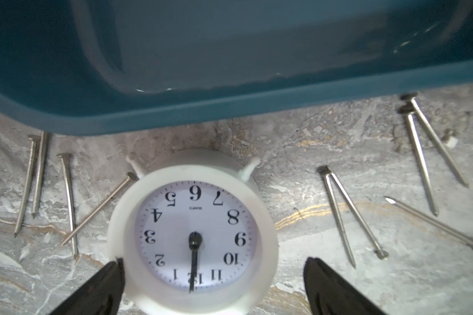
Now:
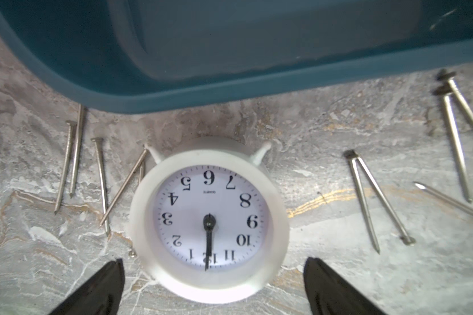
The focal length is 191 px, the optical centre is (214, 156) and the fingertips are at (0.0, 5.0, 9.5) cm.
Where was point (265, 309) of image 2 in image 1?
out of view
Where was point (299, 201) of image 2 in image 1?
[276, 217]
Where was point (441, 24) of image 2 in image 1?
[404, 49]
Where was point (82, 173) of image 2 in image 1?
[46, 191]
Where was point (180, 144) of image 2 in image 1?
[153, 160]
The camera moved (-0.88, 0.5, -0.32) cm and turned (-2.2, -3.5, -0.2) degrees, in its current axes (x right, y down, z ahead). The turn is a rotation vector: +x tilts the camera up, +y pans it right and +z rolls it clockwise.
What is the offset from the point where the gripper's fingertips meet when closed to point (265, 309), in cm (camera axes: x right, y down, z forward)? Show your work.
Match in image 1: out of view, so can't triangulate
Depth by eye: about 16.0 cm
Right of the camera: about 4.3 cm
Down from the camera: about 12.1 cm
Offset = (right, down, depth) - fingertips = (4.3, 12.1, 16.0) - (0.0, 5.0, 9.5) = (4.3, 7.1, 6.5) cm
Would the fingertips close on that exact spot? no
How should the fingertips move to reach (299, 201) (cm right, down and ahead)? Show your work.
Match in image 1: (276, 217)
Lens distortion: small
Corrected for the turn = (276, 217) rotated by (2.2, 3.5, 0.2) degrees = (288, 210)
Disparity in x = 288 - 299 = -11 px
Pixels from centre = 288 - 214 = 74 px
Depth = (focal length * move right - pixels from centre * move ahead) / disparity = (191 * (-0.88) - 74 * (-0.32)) / (-11) = (-168.08 - (-23.68)) / (-11) = -144.4 / (-11) = 13.1 cm
Right of the camera: about 5.8 cm
Down from the camera: about 2.9 cm
Offset = (right, down, depth) - fingertips = (5.8, 2.9, 13.1) - (0.0, 5.0, 9.5) = (5.8, -2.1, 3.6) cm
Would the fingertips close on that exact spot? no
